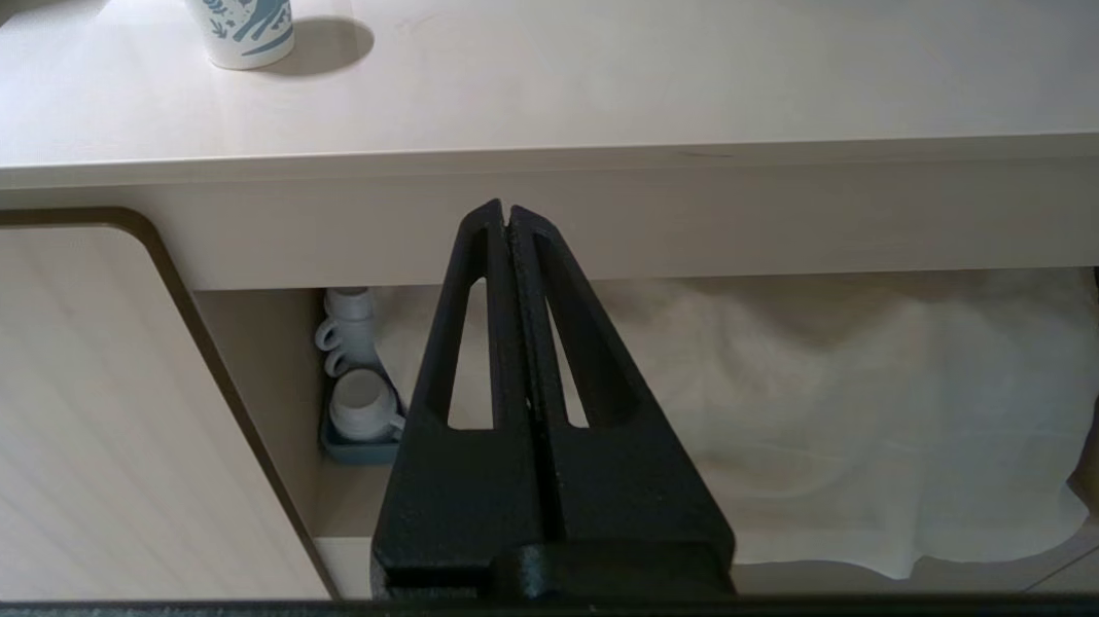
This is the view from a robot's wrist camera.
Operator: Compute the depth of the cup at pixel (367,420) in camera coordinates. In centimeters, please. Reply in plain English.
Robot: The range from the camera to the cup at pixel (367,420) is 70.2 centimetres.
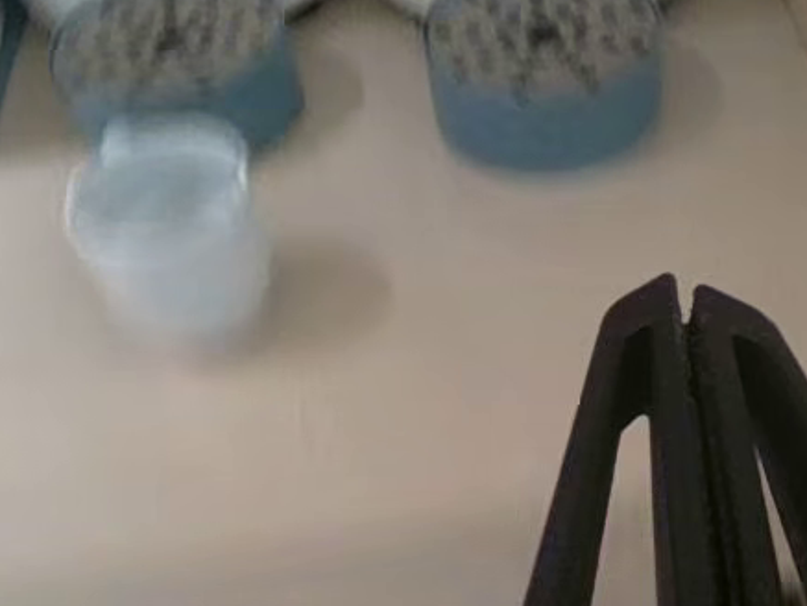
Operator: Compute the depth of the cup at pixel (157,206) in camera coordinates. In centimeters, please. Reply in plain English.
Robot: The range from the camera to the cup at pixel (157,206) is 51.4 centimetres.
